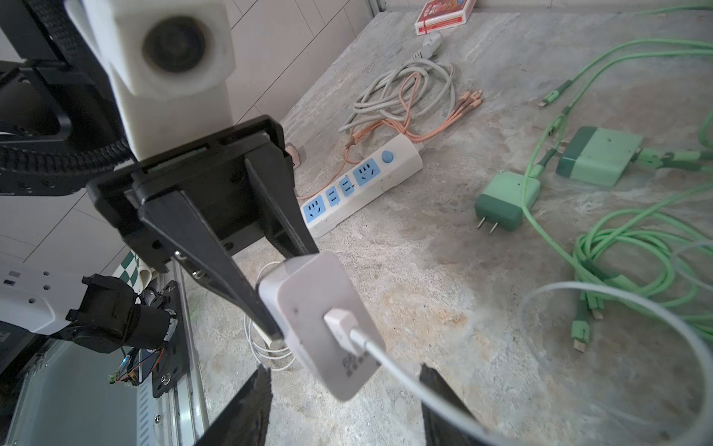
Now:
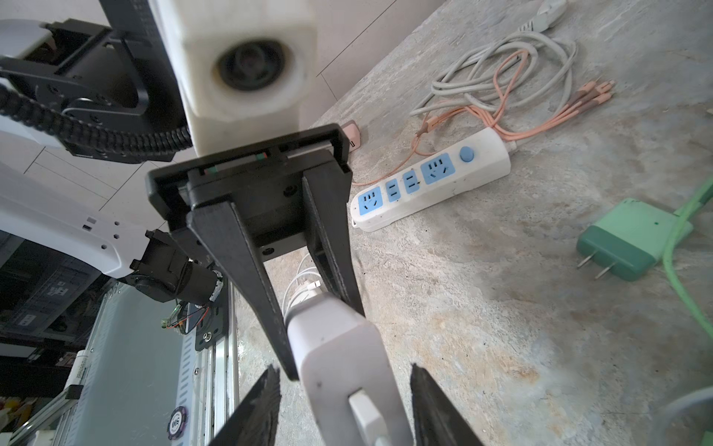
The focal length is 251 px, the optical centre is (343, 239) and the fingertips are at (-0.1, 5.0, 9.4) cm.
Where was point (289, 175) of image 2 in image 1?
[232, 160]
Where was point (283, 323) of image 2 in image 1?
[252, 288]
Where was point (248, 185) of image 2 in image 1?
[195, 173]
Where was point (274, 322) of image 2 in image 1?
[244, 287]
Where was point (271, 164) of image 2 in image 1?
[213, 154]
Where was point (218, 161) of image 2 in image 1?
[159, 161]
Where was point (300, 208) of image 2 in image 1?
[249, 196]
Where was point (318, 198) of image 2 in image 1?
[263, 176]
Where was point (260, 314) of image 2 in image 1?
[228, 282]
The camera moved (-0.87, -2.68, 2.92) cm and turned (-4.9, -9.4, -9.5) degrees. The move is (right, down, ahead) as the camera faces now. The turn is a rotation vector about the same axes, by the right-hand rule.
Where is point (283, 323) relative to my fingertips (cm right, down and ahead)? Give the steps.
Match in image 1: (252, 288)
Lens distortion: small
Without the rotation = (252, 288) rotated by (4.9, 9.4, 9.5) degrees = (292, 253)
Shift in y = 253 - 323 = -70 px
Pixels from centre = 253 - 239 = 14 px
Depth = (focal length × move down - pixels from centre × move ahead) / shift = (251 × (-2.68) - 14 × 2.92) / (-70) = (-672.68 - 40.88) / (-70) = -713.56 / (-70) = 10.2 cm
Right of the camera ≈ -2.5 cm
Down from the camera ≈ 3.2 cm
Offset = (right, down, depth) - fingertips = (-2.5, 3.2, 10.2) - (-0.1, 5.0, 9.4) = (-2.4, -1.8, 0.8) cm
Between the fingers? no
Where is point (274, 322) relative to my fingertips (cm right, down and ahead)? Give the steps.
Match in image 1: (244, 287)
Lens distortion: small
Without the rotation = (244, 287) rotated by (4.9, 9.4, 9.5) degrees = (285, 251)
Shift in y = 251 - 322 = -71 px
Pixels from centre = 251 - 239 = 12 px
Depth = (focal length × move down - pixels from centre × move ahead) / shift = (251 × (-2.68) - 12 × 2.92) / (-71) = (-672.68 - 35.04) / (-71) = -707.72 / (-71) = 10.0 cm
Right of the camera ≈ -2.7 cm
Down from the camera ≈ 3.1 cm
Offset = (right, down, depth) - fingertips = (-2.7, 3.1, 10.0) - (-0.1, 5.0, 9.4) = (-2.6, -1.9, 0.6) cm
Between the fingers? maybe
